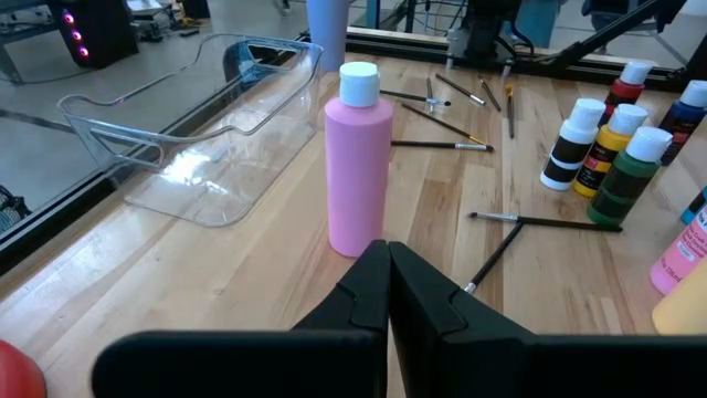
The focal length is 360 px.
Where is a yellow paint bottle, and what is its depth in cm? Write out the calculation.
Location: (630, 115)
Edge pixels: (578, 190), (635, 105)
Span in pixels = √((635 − 578)² + (190 − 105)²) = 102 px
Physical span ≈ 10.0 cm
Depth = focal length × physical span / span in pixels = 360 × 10.0 / 102 = 35.3 cm
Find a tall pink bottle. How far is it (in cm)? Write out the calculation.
Location: (357, 112)
Edge pixels: (326, 159), (388, 159)
Span in pixels = 388 − 326 = 62 px
Physical span ≈ 4.6 cm
Depth = focal length × physical span / span in pixels = 360 × 4.6 / 62 = 26.7 cm
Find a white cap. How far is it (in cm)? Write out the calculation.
Location: (359, 88)
Edge pixels: (359, 62), (359, 106)
Span in pixels = 106 − 62 = 44 px
Physical span ≈ 2.9 cm
Depth = focal length × physical span / span in pixels = 360 × 2.9 / 44 = 23.7 cm
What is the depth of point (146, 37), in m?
3.456
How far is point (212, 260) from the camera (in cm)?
31.8
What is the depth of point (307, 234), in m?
0.345
